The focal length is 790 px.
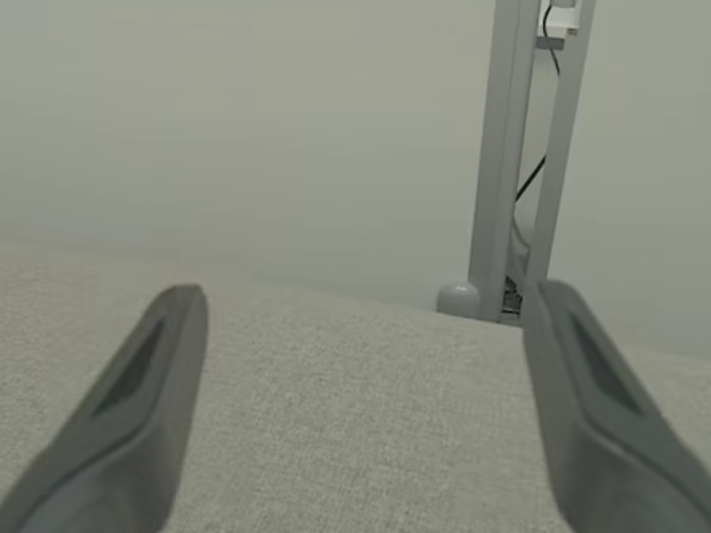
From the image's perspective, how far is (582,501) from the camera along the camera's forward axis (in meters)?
0.083

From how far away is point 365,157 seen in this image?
2.205ft

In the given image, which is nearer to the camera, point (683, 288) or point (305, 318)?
point (305, 318)

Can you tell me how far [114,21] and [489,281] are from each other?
0.400 meters

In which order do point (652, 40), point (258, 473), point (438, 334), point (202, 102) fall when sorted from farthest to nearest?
point (202, 102)
point (652, 40)
point (438, 334)
point (258, 473)

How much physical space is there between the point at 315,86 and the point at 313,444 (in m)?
0.414

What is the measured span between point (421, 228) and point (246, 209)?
0.161 meters

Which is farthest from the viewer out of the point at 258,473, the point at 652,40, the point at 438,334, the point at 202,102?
the point at 202,102

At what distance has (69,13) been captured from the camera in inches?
26.70

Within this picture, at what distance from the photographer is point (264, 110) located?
0.676m

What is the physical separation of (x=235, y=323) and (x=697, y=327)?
45.2 centimetres

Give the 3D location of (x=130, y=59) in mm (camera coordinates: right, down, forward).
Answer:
(-198, -182, 684)

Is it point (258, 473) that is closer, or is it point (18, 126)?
point (258, 473)

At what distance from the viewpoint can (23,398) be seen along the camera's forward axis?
31.9 cm

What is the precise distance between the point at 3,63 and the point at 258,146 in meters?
0.251

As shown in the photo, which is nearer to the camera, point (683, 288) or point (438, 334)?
point (438, 334)

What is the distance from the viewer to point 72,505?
2.82 inches

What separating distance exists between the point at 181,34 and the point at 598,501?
64.7 centimetres

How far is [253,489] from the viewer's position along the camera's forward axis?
279mm

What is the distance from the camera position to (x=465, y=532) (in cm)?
26.7

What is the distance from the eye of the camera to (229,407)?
32.2 centimetres

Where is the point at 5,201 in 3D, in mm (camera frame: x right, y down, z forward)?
(-349, -65, 782)

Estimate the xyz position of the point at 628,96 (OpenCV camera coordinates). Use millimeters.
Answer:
(212, -133, 608)
